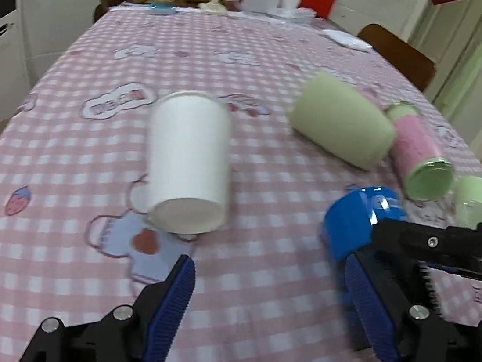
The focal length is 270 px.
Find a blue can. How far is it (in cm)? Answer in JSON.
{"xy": [348, 222], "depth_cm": 17.3}
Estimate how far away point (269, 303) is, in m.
0.173
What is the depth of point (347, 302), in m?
0.187
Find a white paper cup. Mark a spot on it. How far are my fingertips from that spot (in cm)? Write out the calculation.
Where the fingertips would meet: at (268, 259), depth ≈ 13.1 cm
White paper cup: at (190, 125), depth ≈ 17.5 cm
Forward = object depth − fingertip depth = 17.5 − 13.1 = 4.4 cm
Right of the fingertips ≈ -5.3 cm
Down from the fingertips ≈ -7.8 cm
Total distance = √(forward² + right² + down²) = √(4.4² + (-5.3)² + (-7.8)²) = 10.4 cm
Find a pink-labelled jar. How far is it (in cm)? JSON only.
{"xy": [426, 175], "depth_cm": 25.9}
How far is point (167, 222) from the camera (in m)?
0.172
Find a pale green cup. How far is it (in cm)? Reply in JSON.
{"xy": [473, 190], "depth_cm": 27.0}
